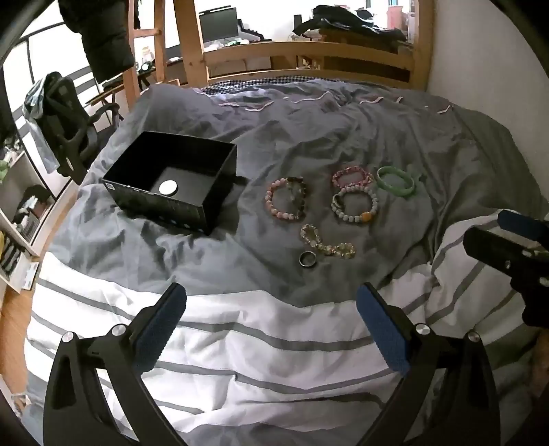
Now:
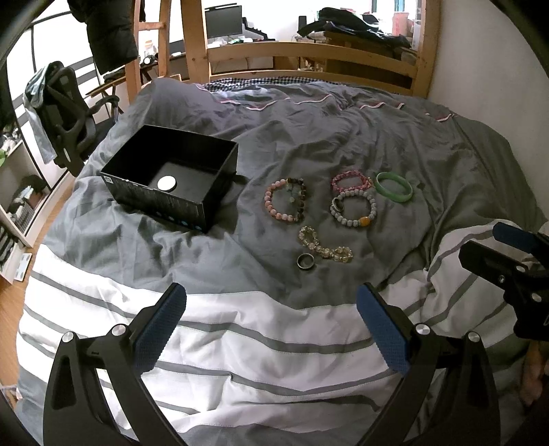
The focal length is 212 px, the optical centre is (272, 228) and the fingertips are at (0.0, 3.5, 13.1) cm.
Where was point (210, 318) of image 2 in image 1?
[213, 318]
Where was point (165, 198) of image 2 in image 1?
[166, 202]
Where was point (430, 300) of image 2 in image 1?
[434, 293]
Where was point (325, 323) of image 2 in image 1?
[329, 320]
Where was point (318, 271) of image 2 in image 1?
[320, 269]
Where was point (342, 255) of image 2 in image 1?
[344, 251]
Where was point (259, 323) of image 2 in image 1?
[262, 322]
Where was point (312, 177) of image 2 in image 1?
[312, 175]
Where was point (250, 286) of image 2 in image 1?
[252, 286]
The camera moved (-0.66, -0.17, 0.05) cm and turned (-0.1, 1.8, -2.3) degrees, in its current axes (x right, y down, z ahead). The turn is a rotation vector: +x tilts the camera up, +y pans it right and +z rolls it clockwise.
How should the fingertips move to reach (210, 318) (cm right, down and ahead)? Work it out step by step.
Match in image 1: (213, 318)
Lens distortion: small
Corrected for the turn = (213, 318) rotated by (0.1, -1.8, 2.3) degrees = (202, 316)
Disparity in x = 202 - 210 = -8 px, too small to triangulate
Depth ≈ 18.0 cm
Right of the camera ≈ -5.8 cm
Down from the camera ≈ 8.5 cm
From the fingertips = (right, down, depth) - fingertips = (-5.8, 8.5, 18.0) - (0.0, 3.5, 13.1) = (-5.8, 5.0, 4.9) cm
Between the fingers? no
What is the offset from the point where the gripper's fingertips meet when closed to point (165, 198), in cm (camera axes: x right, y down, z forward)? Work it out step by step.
Match in image 1: (166, 202)
Lens distortion: too large to triangulate
Depth ≈ 22.3 cm
Right of the camera ≈ -12.5 cm
Down from the camera ≈ -3.4 cm
From the fingertips = (right, down, depth) - fingertips = (-12.5, -3.4, 22.3) - (0.0, 3.5, 13.1) = (-12.5, -6.9, 9.2) cm
Between the fingers? no
